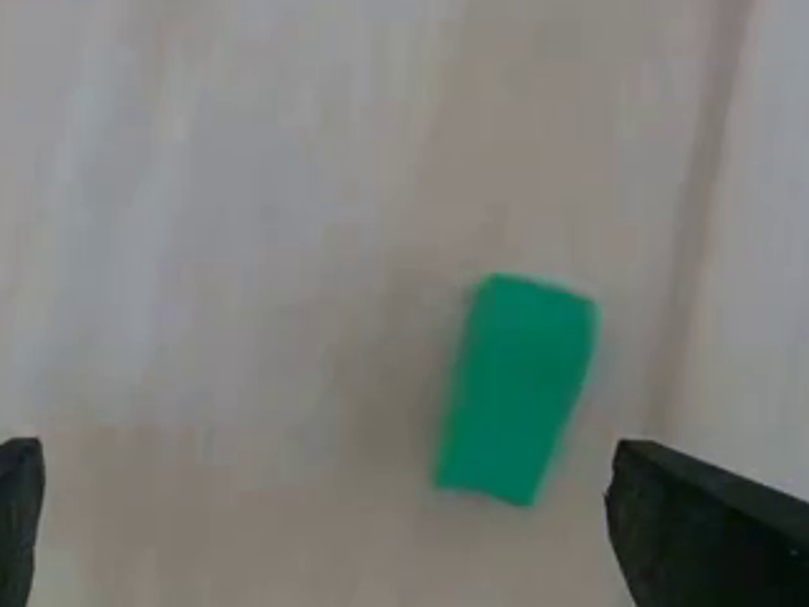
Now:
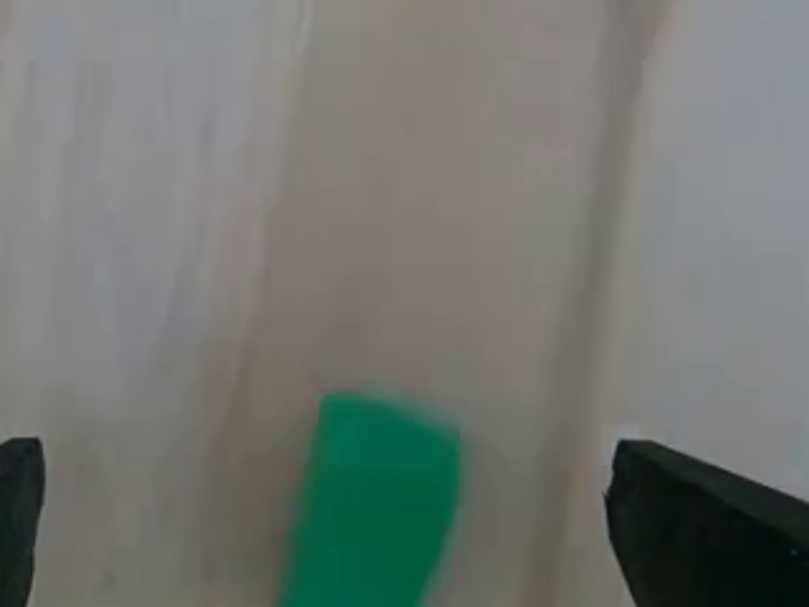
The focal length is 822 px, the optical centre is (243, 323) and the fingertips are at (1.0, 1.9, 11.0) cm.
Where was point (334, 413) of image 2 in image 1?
[485, 292]
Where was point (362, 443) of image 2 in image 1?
[509, 315]
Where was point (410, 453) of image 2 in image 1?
[550, 321]
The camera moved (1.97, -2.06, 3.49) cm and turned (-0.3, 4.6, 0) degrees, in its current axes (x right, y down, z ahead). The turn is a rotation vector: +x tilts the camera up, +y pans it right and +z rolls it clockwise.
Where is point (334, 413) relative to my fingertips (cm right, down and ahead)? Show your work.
Same point in image 1: (485, 292)
Lens distortion: small
Without the rotation = (485, 292) rotated by (0.3, -4.6, 0) degrees = (415, 288)
Shift in y = 288 − 413 = -125 px
Pixels from centre = 288 − 323 = -35 px
Depth = (focal length × move down − pixels from centre × move ahead) ÷ shift = (822 × (-2.06) − (-35) × 3.49) ÷ (-125) = (-1693.32 − (-122.15)) ÷ (-125) = -1571.17 ÷ (-125) = 12.6 cm
Right of the camera = (x − centre x) × depth ÷ focal length = (334 − 243) × 12.6 ÷ 822 = 1.4 cm
Down from the camera = (y − centre y) × depth ÷ focal length = (413 − 323) × 12.6 ÷ 822 = 1.4 cm
From the fingertips = (right, down, depth) − fingertips = (1.4, 1.4, 12.6) − (1.0, 1.9, 11.0) = (0.4, -0.5, 1.6) cm
Between the fingers? no
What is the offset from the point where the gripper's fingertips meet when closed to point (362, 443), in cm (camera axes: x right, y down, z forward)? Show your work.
Same point in image 1: (509, 315)
Lens distortion: small
Without the rotation = (509, 315) rotated by (0.3, -4.6, 0) degrees = (438, 311)
Shift in y = 311 − 443 = -132 px
Pixels from centre = 311 − 323 = -12 px
Depth = (focal length × move down − pixels from centre × move ahead) ÷ shift = (822 × (-2.06) − (-12) × 3.49) ÷ (-132) = (-1693.32 − (-41.88)) ÷ (-132) = -1651.44 ÷ (-132) = 12.5 cm
Right of the camera = (x − centre x) × depth ÷ focal length = (362 − 243) × 12.5 ÷ 822 = 1.8 cm
Down from the camera = (y − centre y) × depth ÷ focal length = (443 − 323) × 12.5 ÷ 822 = 1.8 cm
From the fingertips = (right, down, depth) − fingertips = (1.8, 1.8, 12.5) − (1.0, 1.9, 11.0) = (0.8, -0.1, 1.5) cm
Between the fingers? maybe
